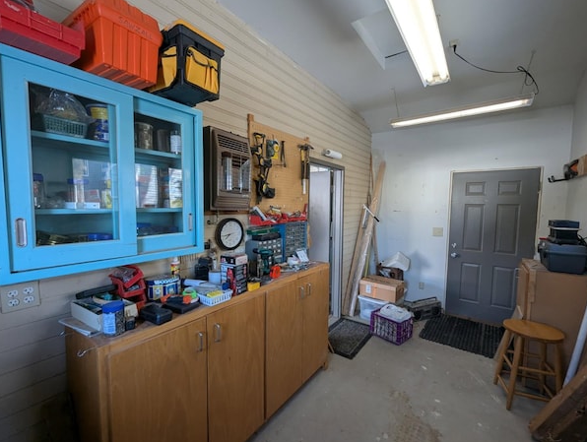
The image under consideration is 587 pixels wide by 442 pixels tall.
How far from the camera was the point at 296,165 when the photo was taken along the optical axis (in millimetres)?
2722

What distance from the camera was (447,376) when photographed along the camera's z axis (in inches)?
99.6

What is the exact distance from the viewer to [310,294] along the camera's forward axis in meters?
2.27

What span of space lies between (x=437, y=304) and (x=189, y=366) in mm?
3689

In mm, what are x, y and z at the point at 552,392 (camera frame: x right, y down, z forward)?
(2221, 1473, 2249)

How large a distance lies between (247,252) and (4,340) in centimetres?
138

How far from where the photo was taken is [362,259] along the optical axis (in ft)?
13.2

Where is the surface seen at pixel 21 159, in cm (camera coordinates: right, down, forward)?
(-95, -21, 91)

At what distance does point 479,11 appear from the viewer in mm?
1885

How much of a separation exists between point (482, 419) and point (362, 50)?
127 inches

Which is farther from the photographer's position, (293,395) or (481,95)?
(481,95)

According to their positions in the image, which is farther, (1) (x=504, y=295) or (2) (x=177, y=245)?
(1) (x=504, y=295)

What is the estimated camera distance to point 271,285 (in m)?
1.85

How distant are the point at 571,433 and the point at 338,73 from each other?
11.2ft

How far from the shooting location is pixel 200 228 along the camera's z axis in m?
1.53

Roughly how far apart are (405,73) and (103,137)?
2827 millimetres

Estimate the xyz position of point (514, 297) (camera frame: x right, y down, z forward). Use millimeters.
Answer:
(2976, 1034, 3520)

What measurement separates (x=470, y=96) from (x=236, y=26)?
2882 millimetres

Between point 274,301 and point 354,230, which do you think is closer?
point 274,301

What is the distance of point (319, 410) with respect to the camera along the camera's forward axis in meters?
2.10

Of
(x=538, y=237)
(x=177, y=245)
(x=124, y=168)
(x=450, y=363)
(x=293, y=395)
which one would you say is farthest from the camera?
(x=538, y=237)

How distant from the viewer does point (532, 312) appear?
2372 millimetres

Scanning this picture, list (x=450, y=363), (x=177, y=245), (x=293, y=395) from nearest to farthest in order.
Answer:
(x=177, y=245) < (x=293, y=395) < (x=450, y=363)
